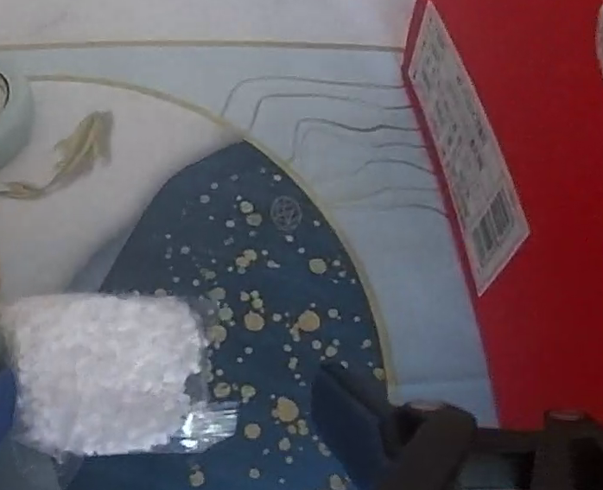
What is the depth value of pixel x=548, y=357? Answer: Its depth is about 16.1 centimetres.
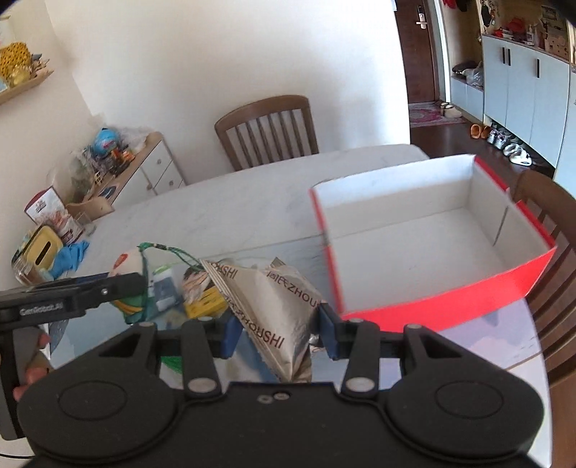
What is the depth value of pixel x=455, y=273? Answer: Its depth is about 32.2 centimetres.
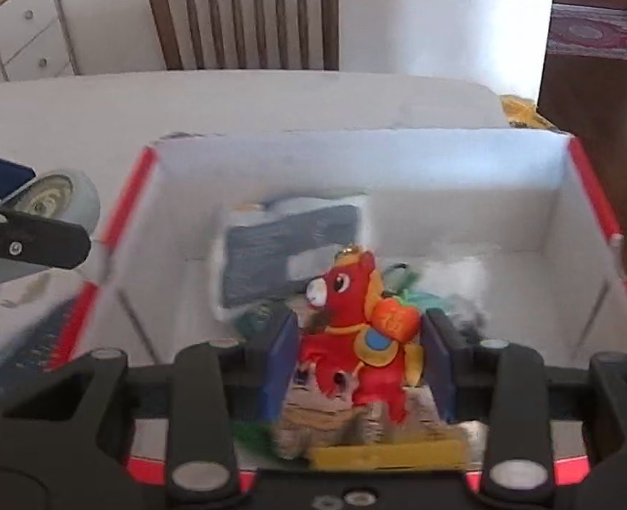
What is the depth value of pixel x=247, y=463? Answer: Its depth is about 29.2 centimetres.
